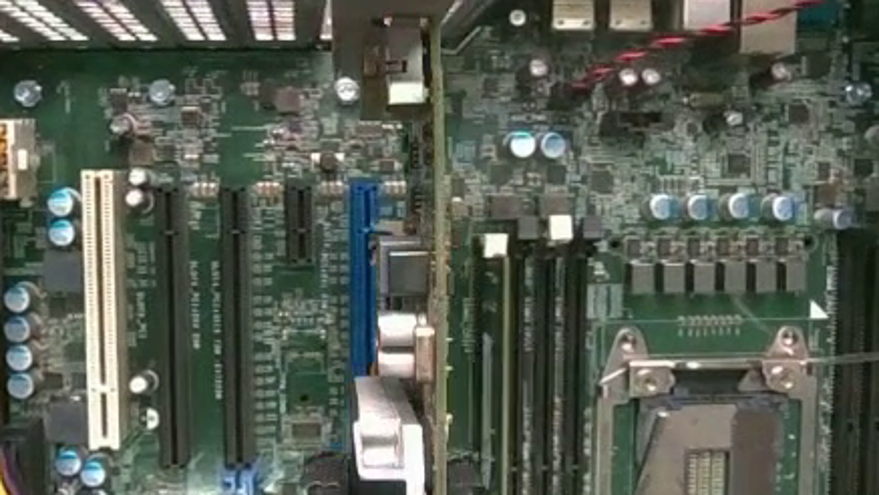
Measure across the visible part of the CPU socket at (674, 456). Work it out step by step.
True size ≈ 7.8 cm
Opposite edges: (594, 455), (815, 459)
Size in pixels = sqrt((815 - 594)^2 + (459 - 455)^2) = 221 px
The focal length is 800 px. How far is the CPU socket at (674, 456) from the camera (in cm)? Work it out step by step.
Depth = focal length * true size / size in pixels = 800 * 7.8 / 221 = 28.2 cm
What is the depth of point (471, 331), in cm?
26.0
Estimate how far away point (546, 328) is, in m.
0.26
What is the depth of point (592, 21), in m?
0.24
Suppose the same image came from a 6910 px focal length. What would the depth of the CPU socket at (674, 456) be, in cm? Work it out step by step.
Depth = focal length * true size / size in pixels = 6910 * 7.8 / 221 = 243.9 cm
